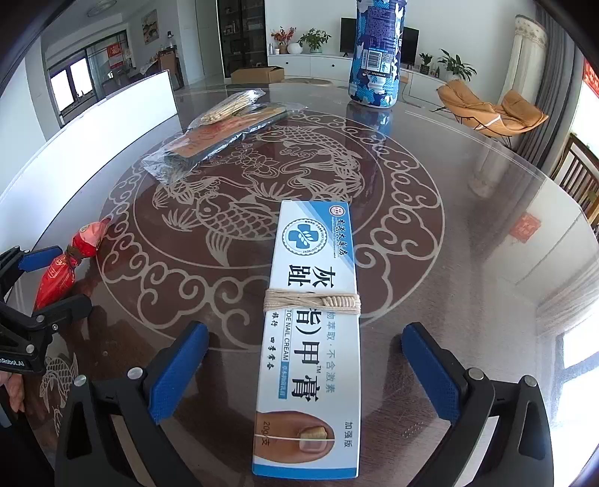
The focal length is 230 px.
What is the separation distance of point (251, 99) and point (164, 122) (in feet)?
0.625

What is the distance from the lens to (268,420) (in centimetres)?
7.1

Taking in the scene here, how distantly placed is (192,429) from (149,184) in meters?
0.231

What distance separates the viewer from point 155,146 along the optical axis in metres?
0.258

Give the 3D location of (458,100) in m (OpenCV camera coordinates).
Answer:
(1.176, -1.182, 1.136)

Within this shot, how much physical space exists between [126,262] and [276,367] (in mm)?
145

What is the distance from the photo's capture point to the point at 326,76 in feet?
6.989

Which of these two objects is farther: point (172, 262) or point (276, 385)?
point (172, 262)

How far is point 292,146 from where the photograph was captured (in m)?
0.226

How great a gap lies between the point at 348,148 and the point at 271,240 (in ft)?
0.484

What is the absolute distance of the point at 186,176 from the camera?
7.91 inches

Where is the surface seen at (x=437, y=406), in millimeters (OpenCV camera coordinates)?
(53, 59, 65)

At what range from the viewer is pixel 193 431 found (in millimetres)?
82

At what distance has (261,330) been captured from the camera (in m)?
0.116

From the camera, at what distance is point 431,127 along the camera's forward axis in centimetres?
29.1

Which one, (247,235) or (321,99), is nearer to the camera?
(247,235)

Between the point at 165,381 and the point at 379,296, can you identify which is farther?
the point at 379,296
